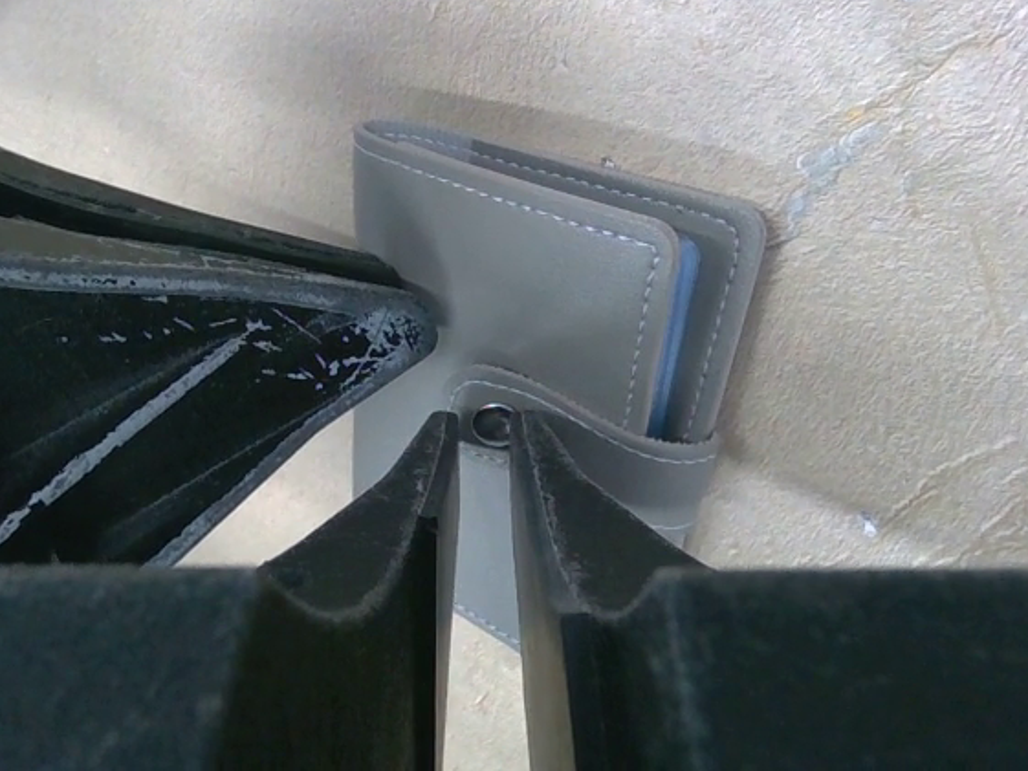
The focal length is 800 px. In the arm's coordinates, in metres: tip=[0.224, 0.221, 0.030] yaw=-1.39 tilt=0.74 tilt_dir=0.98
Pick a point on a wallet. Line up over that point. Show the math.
Wallet: at (576, 266)
Going straight down, the gripper lands at: (494, 417)
Gap right in the image ~ 0.015 m
Gap up in the image ~ 0.033 m
Image right, in the arm's axes = (cos(yaw), sin(yaw)) = (cos(-1.39), sin(-1.39)) = (0.180, -0.984)
Image up, in the arm's axes = (-sin(yaw), cos(yaw)) = (0.984, 0.180)
Move = gap right * image right + gap up * image up = 0.015 * (0.180, -0.984) + 0.033 * (0.984, 0.180) = (0.035, -0.009) m
Target = tip + move = (0.224, 0.221) + (0.035, -0.009) = (0.259, 0.212) m
Length of the move = sqrt(0.035**2 + (-0.009)**2) = 0.036 m
Already lined up (within 0.02 m)? 0.036 >= 0.02, so no
